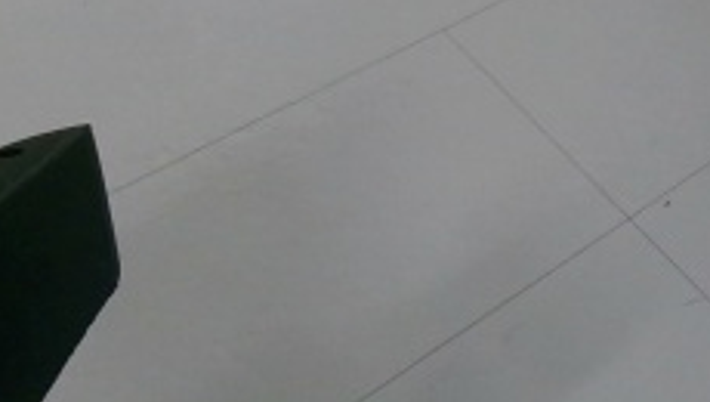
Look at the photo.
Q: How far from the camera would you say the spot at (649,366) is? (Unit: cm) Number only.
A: 16.9
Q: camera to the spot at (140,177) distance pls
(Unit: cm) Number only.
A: 20.6
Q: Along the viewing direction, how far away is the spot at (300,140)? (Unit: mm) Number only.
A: 212
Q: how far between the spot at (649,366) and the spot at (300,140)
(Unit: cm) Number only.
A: 12.0
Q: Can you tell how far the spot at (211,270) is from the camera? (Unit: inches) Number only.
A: 7.4
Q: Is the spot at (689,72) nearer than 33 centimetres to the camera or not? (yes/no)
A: Yes.
